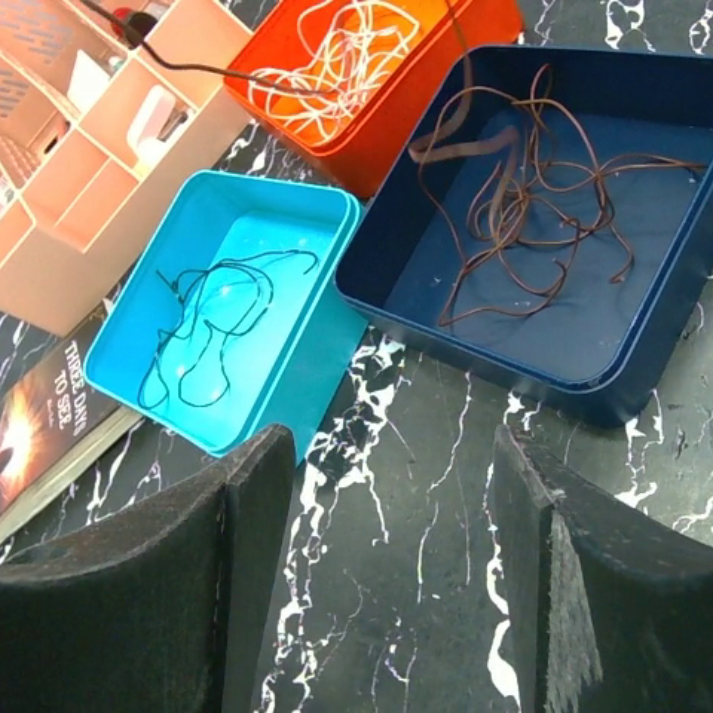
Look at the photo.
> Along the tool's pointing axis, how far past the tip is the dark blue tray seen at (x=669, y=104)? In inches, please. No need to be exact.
Around 10in to go.
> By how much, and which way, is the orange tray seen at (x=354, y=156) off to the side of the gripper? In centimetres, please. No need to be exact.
4cm left or so.
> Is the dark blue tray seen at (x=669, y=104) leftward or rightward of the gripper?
Right, no doubt.
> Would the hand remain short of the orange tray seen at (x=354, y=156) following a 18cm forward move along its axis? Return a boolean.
True
